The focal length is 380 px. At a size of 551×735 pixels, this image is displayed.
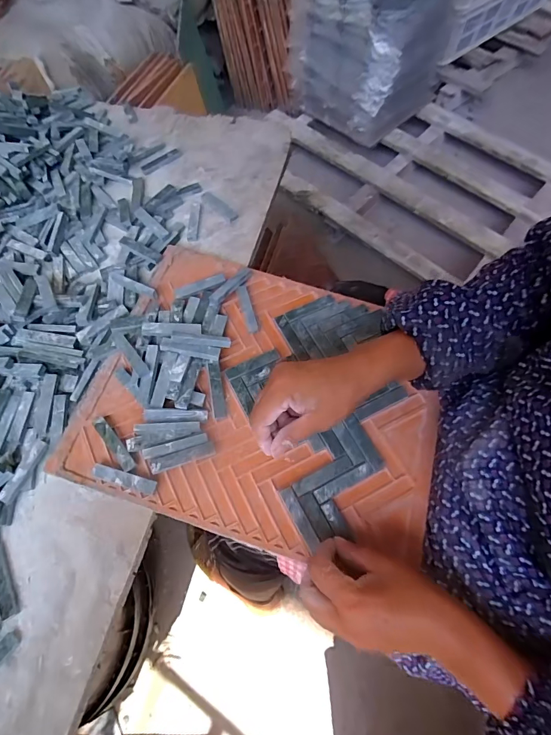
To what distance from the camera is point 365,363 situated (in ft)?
1.082

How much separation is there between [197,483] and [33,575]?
0.163 meters

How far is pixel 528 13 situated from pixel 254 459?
1835mm

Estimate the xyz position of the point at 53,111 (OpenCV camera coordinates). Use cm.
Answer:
(-33.5, -38.2, 56.2)

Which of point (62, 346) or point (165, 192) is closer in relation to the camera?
point (62, 346)

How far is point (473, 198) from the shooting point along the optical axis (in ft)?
3.505

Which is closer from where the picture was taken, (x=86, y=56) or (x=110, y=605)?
(x=110, y=605)

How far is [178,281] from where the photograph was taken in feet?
1.464

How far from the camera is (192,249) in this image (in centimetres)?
48.0

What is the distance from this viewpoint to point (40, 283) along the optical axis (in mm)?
423

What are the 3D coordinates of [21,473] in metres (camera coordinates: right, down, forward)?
(-0.246, 0.102, 0.353)

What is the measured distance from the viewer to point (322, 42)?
102.5 centimetres

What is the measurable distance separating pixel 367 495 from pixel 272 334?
0.196 metres

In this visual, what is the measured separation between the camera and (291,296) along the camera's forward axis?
1.519 feet

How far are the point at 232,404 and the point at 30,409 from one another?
21.0 centimetres

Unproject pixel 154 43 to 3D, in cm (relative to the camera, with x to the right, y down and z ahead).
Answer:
(-32.0, -84.0, 99.5)

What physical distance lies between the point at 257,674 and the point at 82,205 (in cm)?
82.2

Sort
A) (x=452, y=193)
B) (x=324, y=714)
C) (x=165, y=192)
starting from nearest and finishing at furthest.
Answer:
(x=165, y=192) < (x=324, y=714) < (x=452, y=193)

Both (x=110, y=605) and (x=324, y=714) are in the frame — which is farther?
(x=324, y=714)

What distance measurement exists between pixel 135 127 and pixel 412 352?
1.809ft

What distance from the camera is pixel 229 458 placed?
37.9cm

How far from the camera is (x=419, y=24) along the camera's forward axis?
3.107 feet

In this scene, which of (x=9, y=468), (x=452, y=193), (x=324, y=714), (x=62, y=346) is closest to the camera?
(x=9, y=468)
